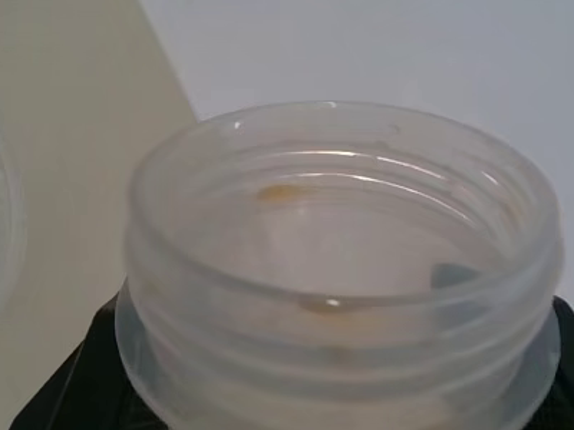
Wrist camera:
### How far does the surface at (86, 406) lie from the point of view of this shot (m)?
0.062 m.

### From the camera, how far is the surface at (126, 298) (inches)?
2.8 in.

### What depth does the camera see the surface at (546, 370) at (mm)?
66 mm.

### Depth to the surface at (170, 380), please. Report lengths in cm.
6.6 cm.

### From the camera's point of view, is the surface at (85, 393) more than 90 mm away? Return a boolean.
False

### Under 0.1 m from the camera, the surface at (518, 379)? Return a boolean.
True

